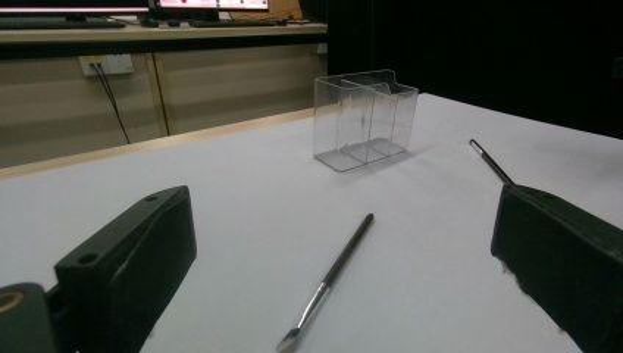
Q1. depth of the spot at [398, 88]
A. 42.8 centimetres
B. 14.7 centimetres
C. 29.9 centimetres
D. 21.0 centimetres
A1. A

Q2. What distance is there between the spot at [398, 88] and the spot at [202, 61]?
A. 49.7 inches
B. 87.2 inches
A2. A

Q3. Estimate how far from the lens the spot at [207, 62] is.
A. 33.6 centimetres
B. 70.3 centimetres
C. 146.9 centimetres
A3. C

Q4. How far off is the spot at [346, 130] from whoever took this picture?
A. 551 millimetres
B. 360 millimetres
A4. B

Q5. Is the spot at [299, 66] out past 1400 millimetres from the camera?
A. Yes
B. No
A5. A

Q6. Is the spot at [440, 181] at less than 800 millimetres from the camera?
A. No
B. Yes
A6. B

